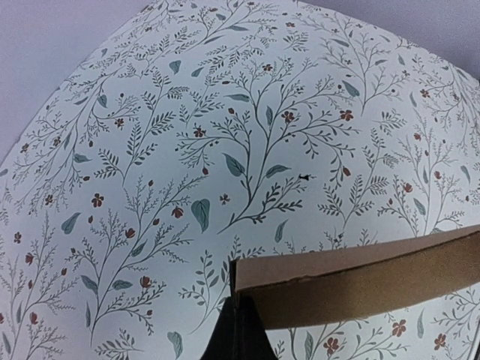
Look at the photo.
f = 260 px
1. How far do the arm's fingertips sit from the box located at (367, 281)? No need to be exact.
around 2 in
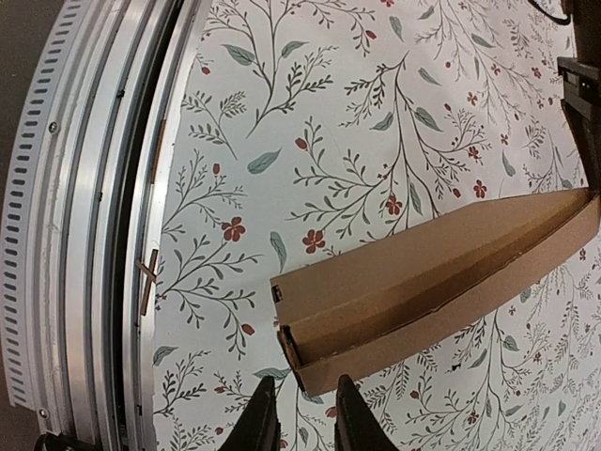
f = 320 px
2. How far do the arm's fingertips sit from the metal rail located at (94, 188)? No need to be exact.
around 9 in
